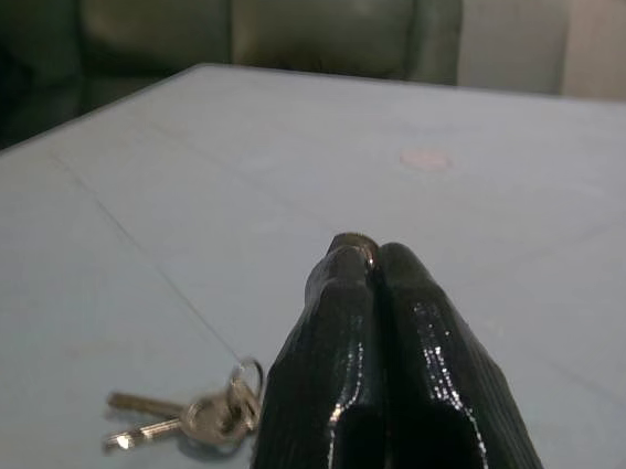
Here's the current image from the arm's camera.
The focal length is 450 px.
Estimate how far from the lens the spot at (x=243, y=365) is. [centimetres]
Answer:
19.6 centimetres.
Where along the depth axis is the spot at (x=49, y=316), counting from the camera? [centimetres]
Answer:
22.3 centimetres.
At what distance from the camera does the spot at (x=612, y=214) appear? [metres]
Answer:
0.348 metres.
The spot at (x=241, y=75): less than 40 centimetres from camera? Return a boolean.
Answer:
False
